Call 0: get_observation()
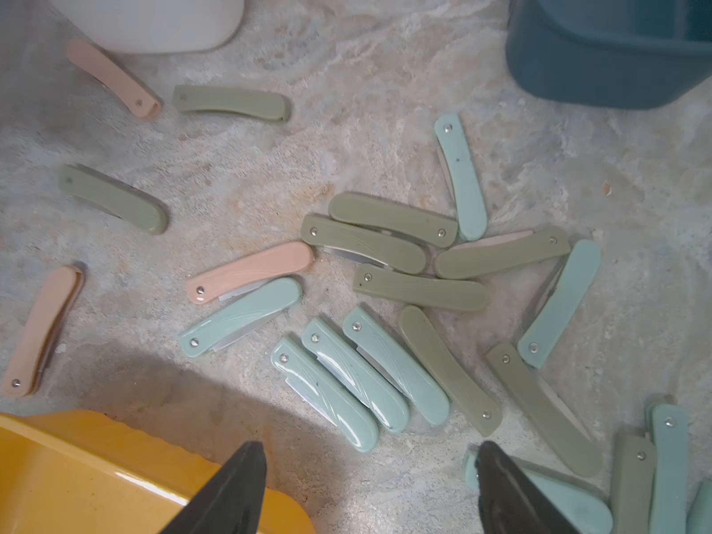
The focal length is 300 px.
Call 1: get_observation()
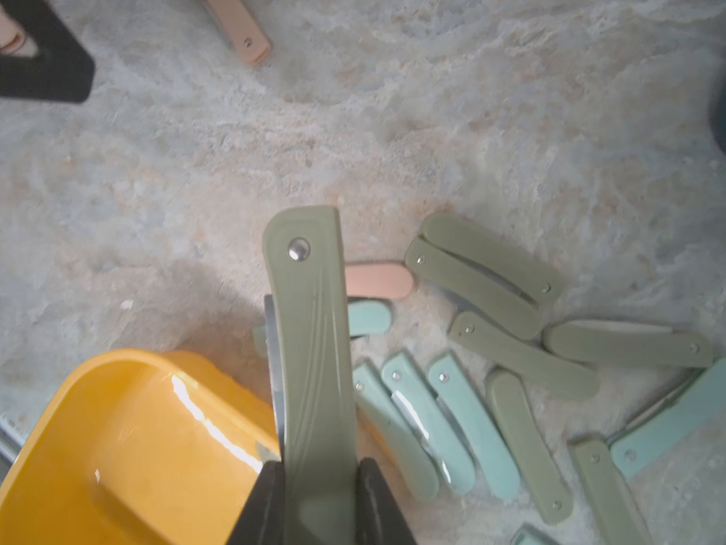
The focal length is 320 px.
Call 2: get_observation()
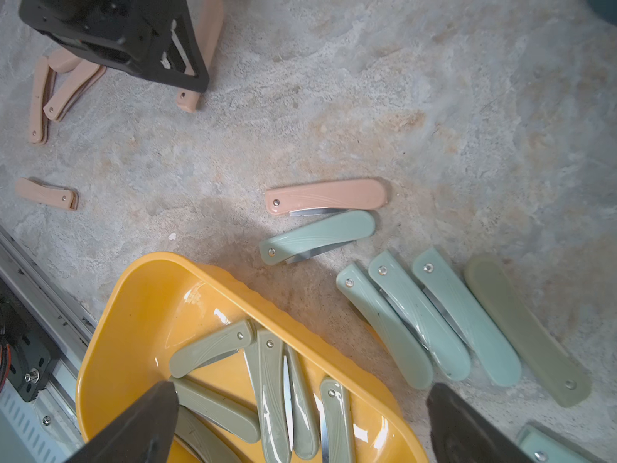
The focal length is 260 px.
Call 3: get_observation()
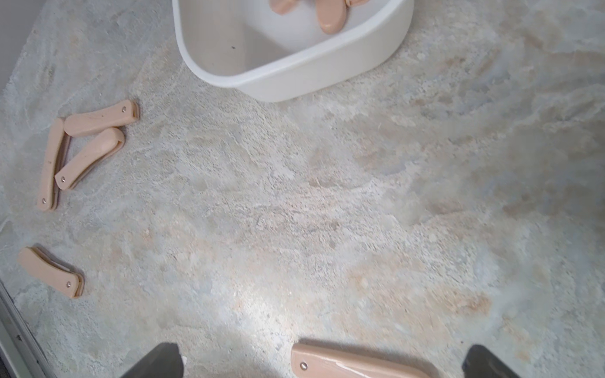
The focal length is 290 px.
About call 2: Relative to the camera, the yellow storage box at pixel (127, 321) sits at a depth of 8.2 inches.
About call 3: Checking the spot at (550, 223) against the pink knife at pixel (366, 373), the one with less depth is the spot at (550, 223).
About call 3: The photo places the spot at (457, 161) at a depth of 7.6 inches.
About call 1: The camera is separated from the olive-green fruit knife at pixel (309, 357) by 3.3 inches.
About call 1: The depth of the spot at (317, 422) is 3.2 inches.
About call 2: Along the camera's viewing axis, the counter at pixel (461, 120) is 7.9 inches out.
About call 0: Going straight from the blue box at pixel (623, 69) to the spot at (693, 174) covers 4.1 inches.
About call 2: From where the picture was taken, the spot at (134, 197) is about 11.1 inches away.
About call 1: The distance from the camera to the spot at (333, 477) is 3.2 inches.
